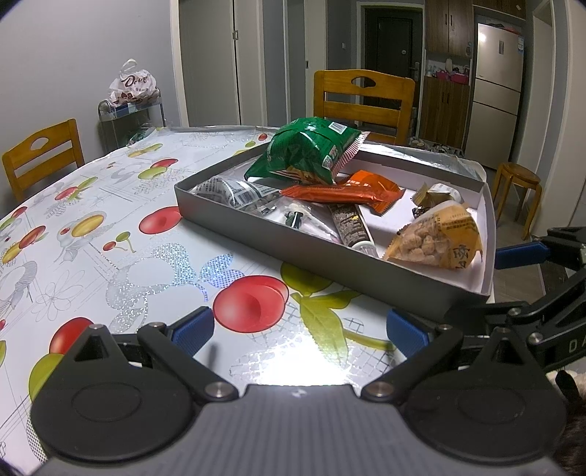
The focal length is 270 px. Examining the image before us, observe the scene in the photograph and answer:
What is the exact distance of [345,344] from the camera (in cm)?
15.8

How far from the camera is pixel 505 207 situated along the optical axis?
1751 millimetres

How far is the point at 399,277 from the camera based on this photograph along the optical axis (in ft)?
0.54

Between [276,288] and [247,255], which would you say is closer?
[276,288]

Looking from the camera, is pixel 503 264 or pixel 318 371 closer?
pixel 318 371

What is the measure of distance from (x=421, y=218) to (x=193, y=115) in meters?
2.94

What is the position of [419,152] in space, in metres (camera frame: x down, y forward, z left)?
(-0.135, 0.353, -0.181)

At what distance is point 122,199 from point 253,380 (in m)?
0.34

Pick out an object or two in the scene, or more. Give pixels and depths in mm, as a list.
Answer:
- green bag (308,150): 274 mm
- grey shallow box (330,262): 191 mm
- stool (520,175): 1257 mm
- white bag (130,92): 998 mm
- yellow peanut bag (436,238): 184 mm

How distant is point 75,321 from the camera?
16.5cm

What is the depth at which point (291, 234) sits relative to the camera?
0.20 metres

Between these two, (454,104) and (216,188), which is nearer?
(216,188)

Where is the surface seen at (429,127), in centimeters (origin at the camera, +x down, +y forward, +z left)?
(-147.8, 292.0, -168.8)

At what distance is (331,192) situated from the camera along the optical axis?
251 millimetres

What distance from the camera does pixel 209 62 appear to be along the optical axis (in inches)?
82.93

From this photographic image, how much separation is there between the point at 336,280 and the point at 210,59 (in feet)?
9.02

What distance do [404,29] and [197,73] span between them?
2.86 metres

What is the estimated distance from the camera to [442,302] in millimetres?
152
